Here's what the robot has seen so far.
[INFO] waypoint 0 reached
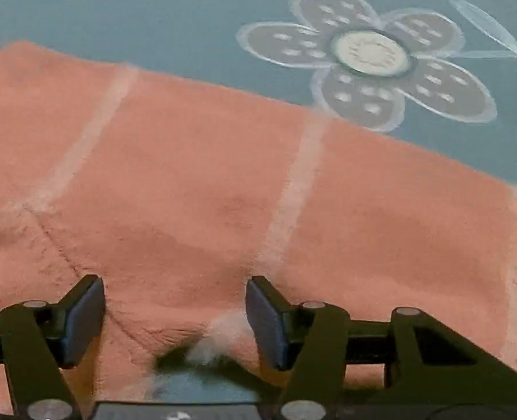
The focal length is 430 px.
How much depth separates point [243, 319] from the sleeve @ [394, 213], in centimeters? 3.5
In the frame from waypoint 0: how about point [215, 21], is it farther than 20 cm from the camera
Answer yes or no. Yes.
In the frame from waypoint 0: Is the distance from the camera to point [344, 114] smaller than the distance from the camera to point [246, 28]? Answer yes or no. Yes.
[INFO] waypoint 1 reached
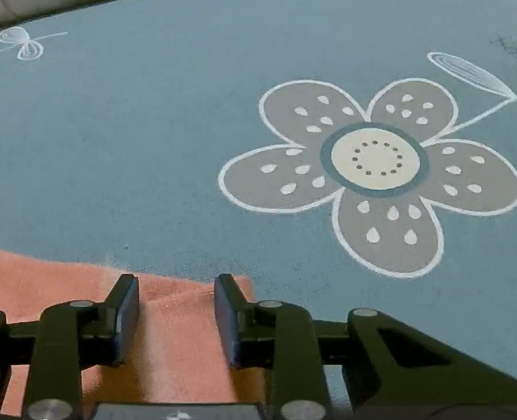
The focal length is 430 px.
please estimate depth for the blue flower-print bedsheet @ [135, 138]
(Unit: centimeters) 24.7
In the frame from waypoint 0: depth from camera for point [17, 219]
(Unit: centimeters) 15.7
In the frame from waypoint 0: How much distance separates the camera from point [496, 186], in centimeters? 19.2
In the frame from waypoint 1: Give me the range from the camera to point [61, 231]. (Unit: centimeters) 19.6
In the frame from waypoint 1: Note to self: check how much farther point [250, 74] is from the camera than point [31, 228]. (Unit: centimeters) 9.9
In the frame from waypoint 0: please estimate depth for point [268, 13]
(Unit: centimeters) 28.7
